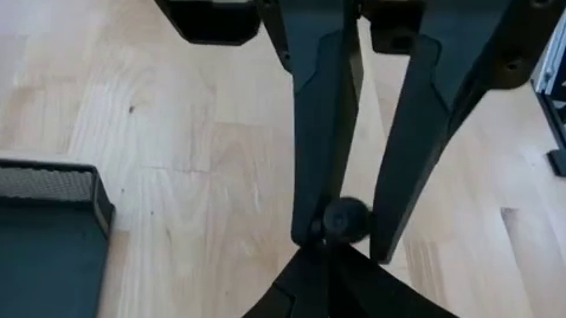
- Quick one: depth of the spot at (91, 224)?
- About 0.225 metres.
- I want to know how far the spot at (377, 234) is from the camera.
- About 0.082 metres.
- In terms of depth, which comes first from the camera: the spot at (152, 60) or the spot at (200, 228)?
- The spot at (200, 228).
